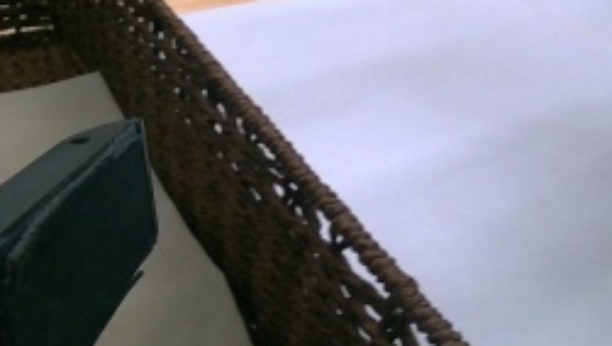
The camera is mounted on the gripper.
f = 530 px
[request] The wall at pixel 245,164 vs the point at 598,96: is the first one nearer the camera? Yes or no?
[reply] yes
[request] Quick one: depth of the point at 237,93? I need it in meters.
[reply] 0.181 meters
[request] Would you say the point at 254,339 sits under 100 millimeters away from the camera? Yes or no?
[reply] no
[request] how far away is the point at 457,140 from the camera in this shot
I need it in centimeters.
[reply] 37.4 centimeters
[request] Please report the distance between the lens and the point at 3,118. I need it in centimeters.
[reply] 29.5 centimeters
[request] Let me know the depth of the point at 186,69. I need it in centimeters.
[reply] 20.6 centimeters
